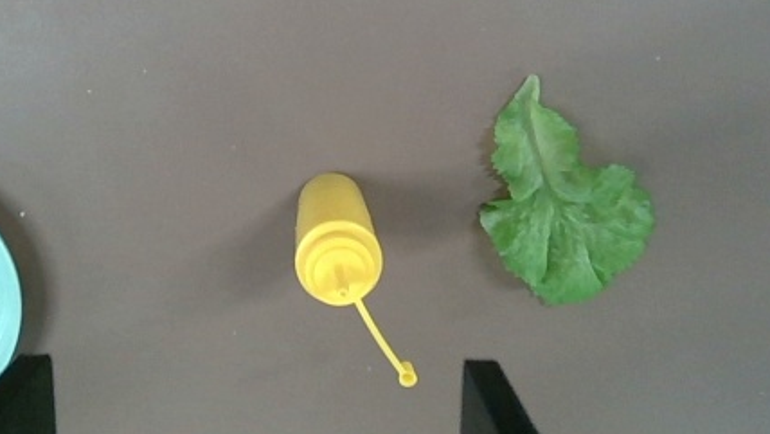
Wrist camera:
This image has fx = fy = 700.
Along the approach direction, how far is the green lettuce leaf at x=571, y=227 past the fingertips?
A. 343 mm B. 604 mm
A
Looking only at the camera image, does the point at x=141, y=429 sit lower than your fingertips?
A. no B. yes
B
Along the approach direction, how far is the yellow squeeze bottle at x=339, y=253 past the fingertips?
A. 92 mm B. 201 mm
B
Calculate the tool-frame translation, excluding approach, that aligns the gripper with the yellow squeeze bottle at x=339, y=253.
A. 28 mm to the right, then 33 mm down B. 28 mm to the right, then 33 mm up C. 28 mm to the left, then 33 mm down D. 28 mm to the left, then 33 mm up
A
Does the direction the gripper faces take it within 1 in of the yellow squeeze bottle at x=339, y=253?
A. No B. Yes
A
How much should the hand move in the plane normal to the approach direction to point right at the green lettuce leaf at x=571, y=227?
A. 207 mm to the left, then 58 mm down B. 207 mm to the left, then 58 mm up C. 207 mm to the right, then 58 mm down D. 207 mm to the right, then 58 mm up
C
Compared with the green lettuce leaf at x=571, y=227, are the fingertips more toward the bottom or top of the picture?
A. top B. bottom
B
